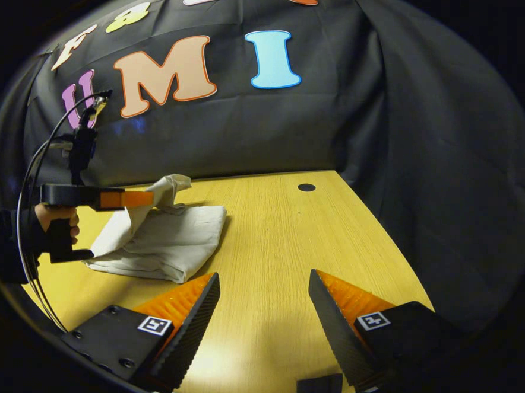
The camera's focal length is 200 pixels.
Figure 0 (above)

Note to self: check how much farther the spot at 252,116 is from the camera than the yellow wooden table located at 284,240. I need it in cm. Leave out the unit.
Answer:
20.4
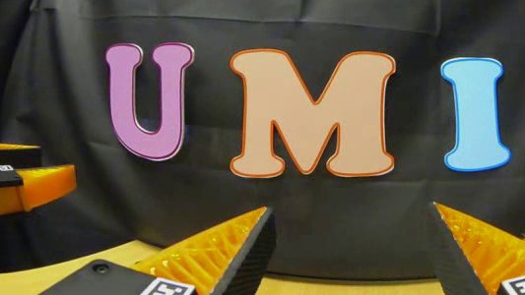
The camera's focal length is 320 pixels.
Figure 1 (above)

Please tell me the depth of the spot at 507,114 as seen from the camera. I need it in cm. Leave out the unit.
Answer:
55.6
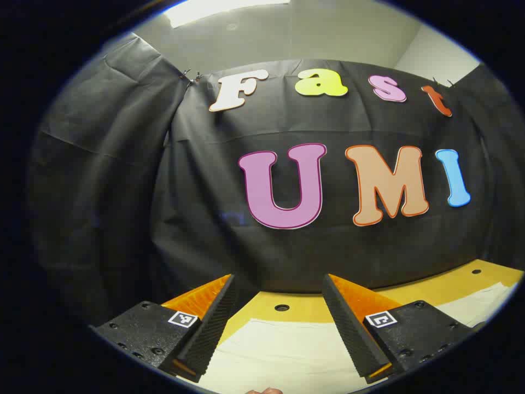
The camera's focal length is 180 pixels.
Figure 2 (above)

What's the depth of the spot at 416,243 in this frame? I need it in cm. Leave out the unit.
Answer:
39.9
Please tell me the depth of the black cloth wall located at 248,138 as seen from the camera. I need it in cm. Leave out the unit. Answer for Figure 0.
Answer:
62.0
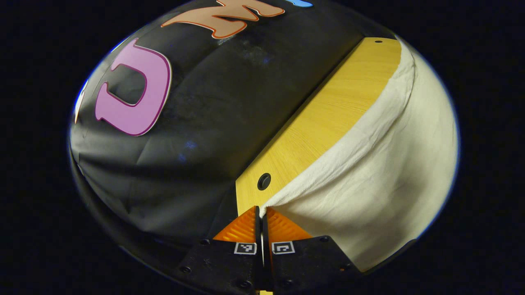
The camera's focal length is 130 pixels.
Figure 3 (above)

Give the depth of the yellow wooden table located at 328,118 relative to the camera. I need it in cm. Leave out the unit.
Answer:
27.5
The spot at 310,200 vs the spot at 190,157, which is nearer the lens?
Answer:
spot at 310,200
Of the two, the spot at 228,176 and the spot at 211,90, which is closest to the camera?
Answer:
spot at 211,90
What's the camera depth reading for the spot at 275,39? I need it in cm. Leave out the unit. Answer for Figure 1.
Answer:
65.7
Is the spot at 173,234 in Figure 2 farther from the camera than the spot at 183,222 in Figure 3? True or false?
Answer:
True.
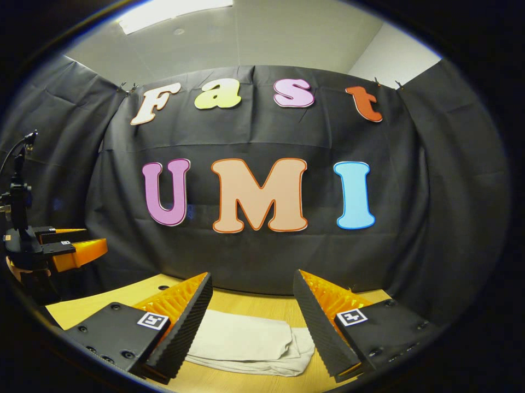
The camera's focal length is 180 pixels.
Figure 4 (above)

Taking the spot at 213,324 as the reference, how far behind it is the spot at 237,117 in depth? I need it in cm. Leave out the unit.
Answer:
27.1
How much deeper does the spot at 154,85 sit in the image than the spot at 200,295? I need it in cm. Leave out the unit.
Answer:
63.6
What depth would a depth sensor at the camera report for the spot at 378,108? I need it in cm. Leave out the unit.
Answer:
60.7
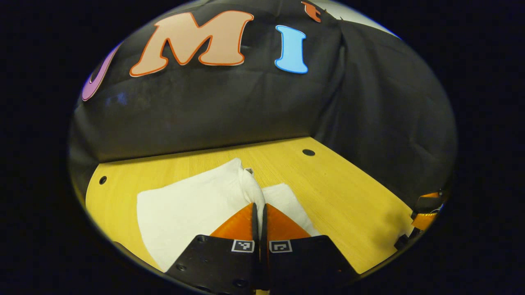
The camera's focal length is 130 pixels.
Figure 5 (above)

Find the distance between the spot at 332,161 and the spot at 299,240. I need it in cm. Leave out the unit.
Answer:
47.1
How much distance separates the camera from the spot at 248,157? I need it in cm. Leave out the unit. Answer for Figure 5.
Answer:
43.8
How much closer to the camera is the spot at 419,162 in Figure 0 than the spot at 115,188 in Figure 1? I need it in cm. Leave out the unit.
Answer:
33.2
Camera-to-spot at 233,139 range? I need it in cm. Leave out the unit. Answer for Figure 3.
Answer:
35.5
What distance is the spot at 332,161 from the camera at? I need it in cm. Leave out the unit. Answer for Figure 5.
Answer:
46.2
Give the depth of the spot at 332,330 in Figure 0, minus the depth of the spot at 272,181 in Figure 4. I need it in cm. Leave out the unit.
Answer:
-55.8
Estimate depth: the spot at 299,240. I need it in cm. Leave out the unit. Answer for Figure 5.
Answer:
6.6
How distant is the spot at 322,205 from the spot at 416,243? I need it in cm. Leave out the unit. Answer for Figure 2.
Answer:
38.2
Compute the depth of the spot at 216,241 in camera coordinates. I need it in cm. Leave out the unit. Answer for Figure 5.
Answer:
6.1
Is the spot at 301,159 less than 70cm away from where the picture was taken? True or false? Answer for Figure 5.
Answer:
True.
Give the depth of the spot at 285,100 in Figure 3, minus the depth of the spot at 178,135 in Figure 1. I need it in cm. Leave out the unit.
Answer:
-38.9
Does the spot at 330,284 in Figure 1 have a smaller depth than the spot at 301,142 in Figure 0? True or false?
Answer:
False.
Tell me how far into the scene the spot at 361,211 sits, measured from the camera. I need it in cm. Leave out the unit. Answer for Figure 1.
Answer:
66.7
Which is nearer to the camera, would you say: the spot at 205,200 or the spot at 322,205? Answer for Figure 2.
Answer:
spot at 322,205
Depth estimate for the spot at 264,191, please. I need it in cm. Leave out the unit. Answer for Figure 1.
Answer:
71.0
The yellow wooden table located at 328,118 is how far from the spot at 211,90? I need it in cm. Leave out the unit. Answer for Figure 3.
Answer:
28.4
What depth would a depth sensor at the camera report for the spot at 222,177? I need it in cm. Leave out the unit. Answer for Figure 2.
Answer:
56.4
